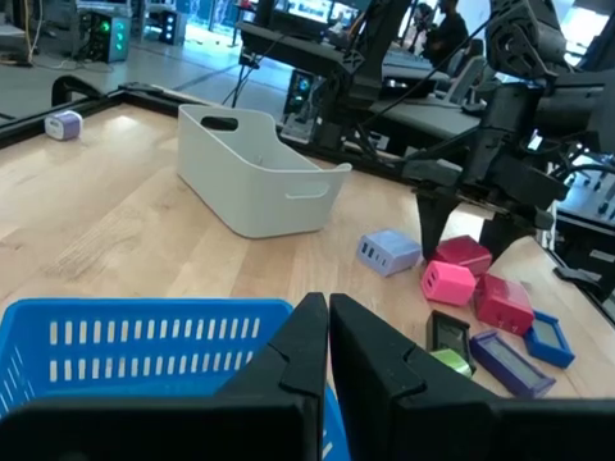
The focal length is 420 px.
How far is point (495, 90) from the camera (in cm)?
45.6
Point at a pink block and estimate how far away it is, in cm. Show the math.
Location: (447, 281)
Opposite edges: (444, 303), (452, 265)
Apparent size = sqrt((452 - 444)^2 + (303 - 265)^2) = 39 px
True size: about 3.9 cm
Depth = focal length * true size / apparent size = 420 * 3.9 / 39 = 42.0 cm
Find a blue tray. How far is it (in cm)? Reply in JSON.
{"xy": [154, 347], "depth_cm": 24.6}
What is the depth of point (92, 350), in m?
0.233
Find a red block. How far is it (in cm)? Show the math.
Location: (459, 251)
Opposite edges: (440, 244), (491, 263)
Apparent size = sqrt((491 - 440)^2 + (263 - 244)^2) = 54 px
True size: about 6.0 cm
Depth = focal length * true size / apparent size = 420 * 6.0 / 54 = 46.7 cm
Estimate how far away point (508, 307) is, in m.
0.399
